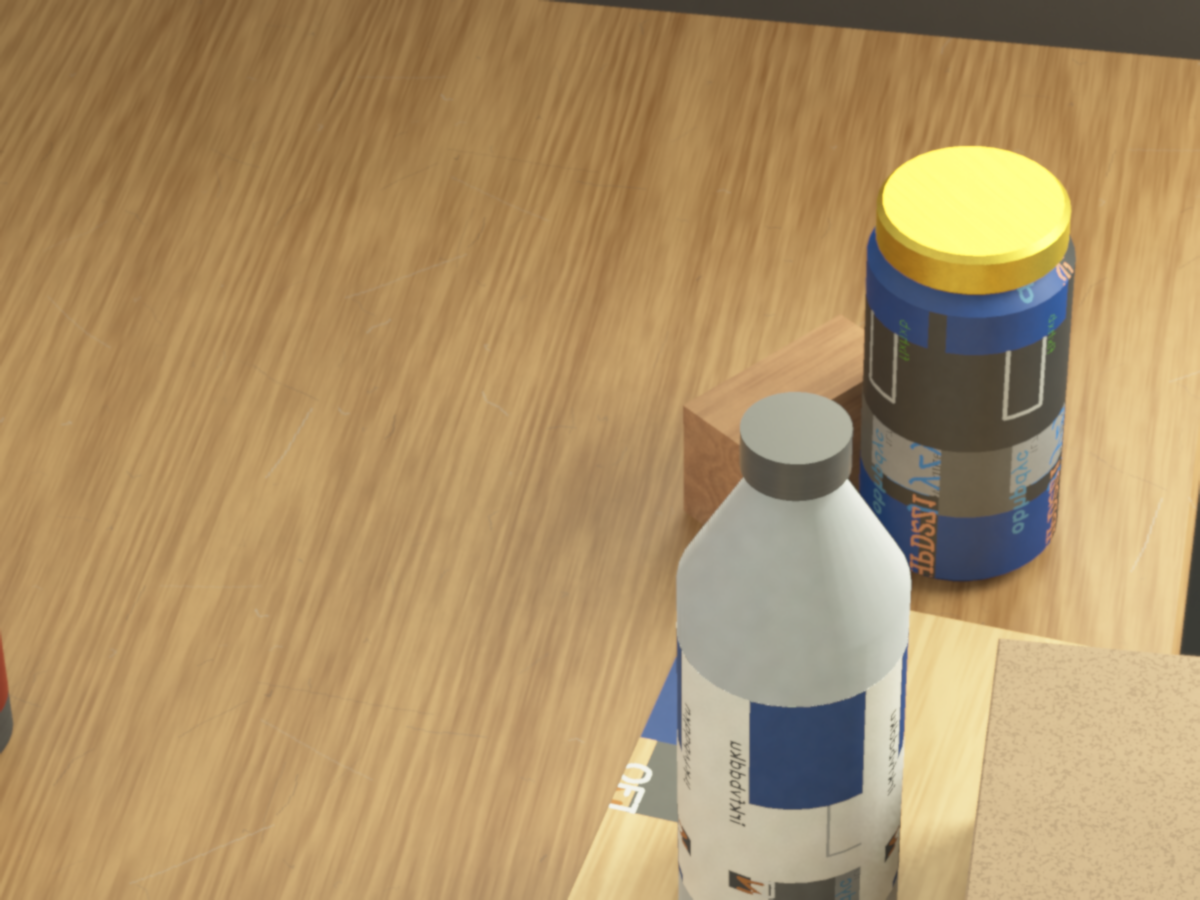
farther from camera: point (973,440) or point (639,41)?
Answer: point (639,41)
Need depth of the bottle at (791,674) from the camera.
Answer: 1.16 m
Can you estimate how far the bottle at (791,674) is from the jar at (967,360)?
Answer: 0.18 m
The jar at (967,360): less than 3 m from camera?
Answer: yes
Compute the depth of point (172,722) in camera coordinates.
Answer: 1.32 m
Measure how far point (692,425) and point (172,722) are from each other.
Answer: 0.19 m
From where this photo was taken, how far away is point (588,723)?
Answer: 1.32 m
